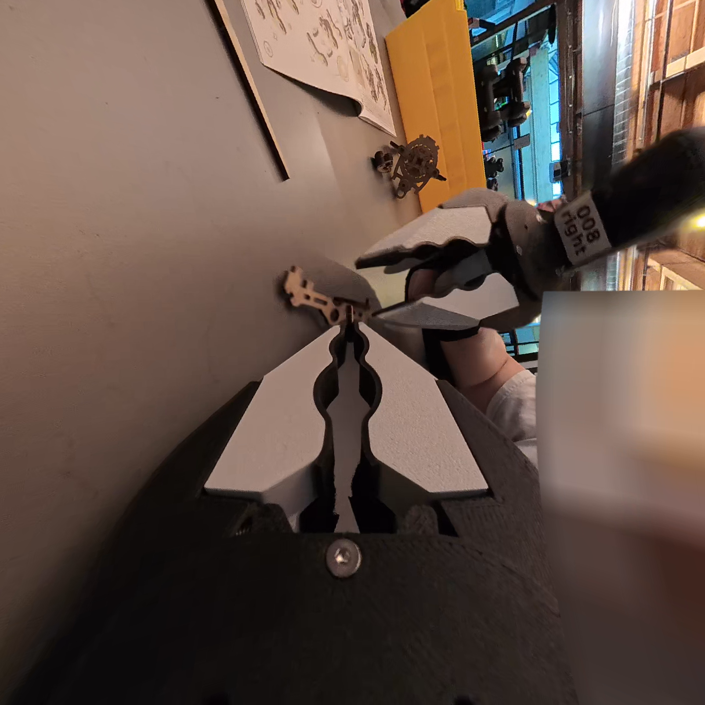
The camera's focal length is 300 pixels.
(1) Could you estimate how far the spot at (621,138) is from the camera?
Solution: Its depth is about 13.9 feet.
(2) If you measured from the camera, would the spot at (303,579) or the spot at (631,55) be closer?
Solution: The spot at (303,579) is closest.
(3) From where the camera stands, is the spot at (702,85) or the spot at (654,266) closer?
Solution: The spot at (702,85) is closest.
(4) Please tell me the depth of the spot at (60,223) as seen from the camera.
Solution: Its depth is about 0.2 feet.
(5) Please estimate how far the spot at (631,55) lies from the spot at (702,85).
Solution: Around 3.0 feet.
